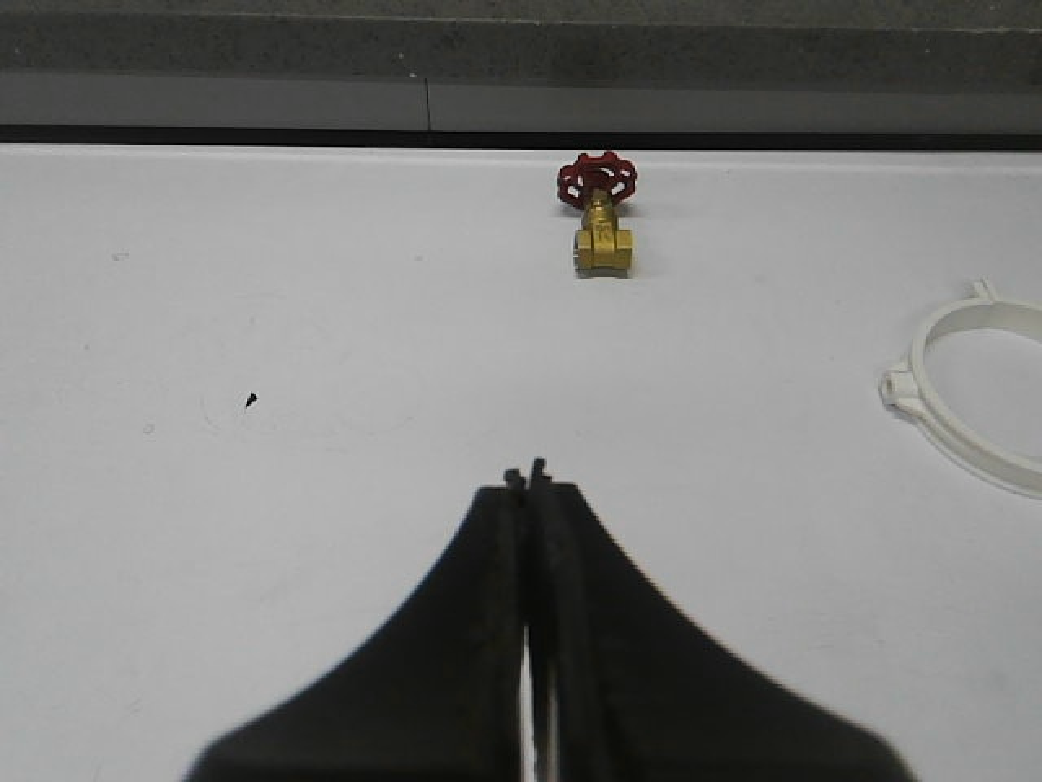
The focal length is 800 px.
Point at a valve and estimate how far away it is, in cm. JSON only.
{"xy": [591, 183], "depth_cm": 50.5}
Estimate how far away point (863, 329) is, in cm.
46.8
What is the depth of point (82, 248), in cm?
49.5
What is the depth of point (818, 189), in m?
0.551
